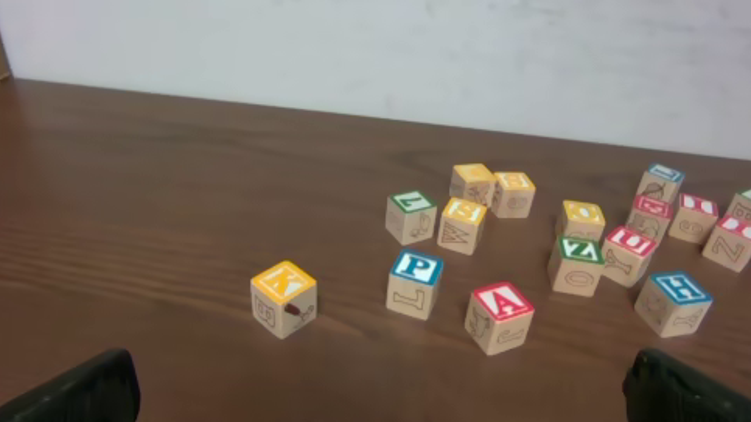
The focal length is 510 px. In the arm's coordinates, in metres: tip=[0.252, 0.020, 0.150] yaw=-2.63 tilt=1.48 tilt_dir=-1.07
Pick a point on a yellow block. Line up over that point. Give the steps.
Yellow block: at (283, 282)
Going straight down, the gripper lands: below the picture
Error right in the picture ≈ -0.046 m
Error up in the picture ≈ 0.176 m
Picture right, in the arm's axes = (cos(yaw), sin(yaw)) = (cos(-2.63), sin(-2.63)) = (-0.872, -0.490)
Picture up, in the arm's axes = (-sin(yaw), cos(yaw)) = (0.490, -0.872)
Move = error right × picture right + error up × picture up = -0.046 × (-0.872, -0.490) + 0.176 × (0.490, -0.872) = (0.126, -0.131) m
New position = tip + move = (0.252, 0.020) + (0.126, -0.131) = (0.378, -0.111) m
Distance to move = √(0.126² + (-0.131)²) = 0.182 m
Lined up before moving (within 0.02 m)? 0.182 ≥ 0.02, so no
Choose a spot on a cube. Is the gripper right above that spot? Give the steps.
Cube: at (674, 302)
Going straight down, the gripper lands: below the picture
Error right in the picture ≈ 0.203 m
Error up in the picture ≈ 0.177 m
Picture right, in the arm's axes = (cos(yaw), sin(yaw)) = (cos(-2.63), sin(-2.63)) = (-0.872, -0.490)
Picture up, in the arm's axes = (-sin(yaw), cos(yaw)) = (0.490, -0.872)
Move = error right × picture right + error up × picture up = 0.203 × (-0.872, -0.490) + 0.177 × (0.490, -0.872) = (-0.090, -0.254) m
New position = tip + move = (0.252, 0.020) + (-0.090, -0.254) = (0.162, -0.234) m
Distance to move = √((-0.090)² + (-0.254)²) = 0.269 m
Lined up (within 0.02 m)? 0.269 ≥ 0.02, so no
